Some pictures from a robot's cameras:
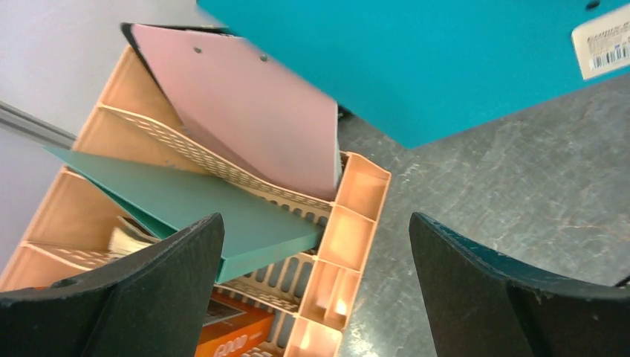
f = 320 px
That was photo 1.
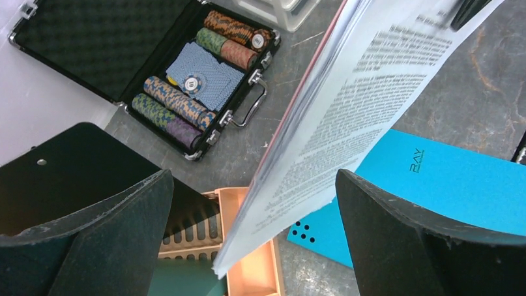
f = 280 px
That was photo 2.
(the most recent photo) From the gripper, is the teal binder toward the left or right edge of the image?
right
